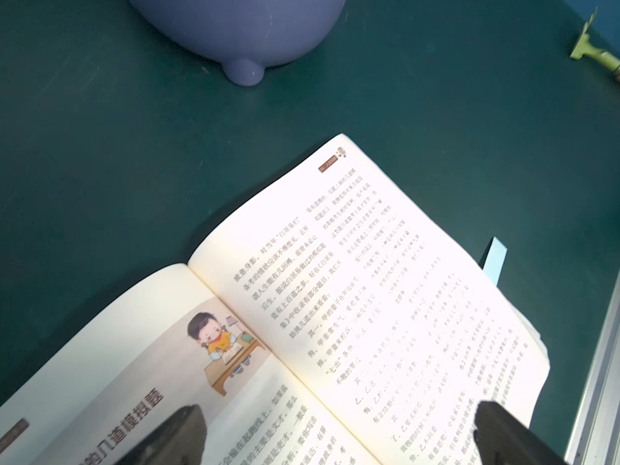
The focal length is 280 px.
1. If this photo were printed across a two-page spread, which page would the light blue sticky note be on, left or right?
right
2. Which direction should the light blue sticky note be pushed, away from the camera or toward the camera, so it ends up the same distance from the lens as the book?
toward the camera
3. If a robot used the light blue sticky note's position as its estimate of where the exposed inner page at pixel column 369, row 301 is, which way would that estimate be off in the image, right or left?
right
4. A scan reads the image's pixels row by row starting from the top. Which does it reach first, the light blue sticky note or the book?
the light blue sticky note
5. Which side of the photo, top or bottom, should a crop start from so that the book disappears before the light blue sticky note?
bottom
